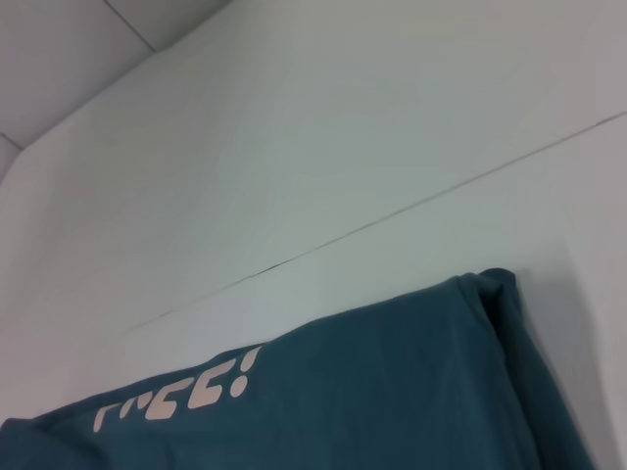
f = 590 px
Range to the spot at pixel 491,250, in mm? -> 337 mm
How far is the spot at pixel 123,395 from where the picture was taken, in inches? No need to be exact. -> 19 in
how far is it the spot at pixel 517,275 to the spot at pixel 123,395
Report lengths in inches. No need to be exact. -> 13 in
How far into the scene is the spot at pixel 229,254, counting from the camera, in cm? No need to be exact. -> 50 cm
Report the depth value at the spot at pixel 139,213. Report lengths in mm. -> 664 mm
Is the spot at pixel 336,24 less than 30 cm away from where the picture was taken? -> no
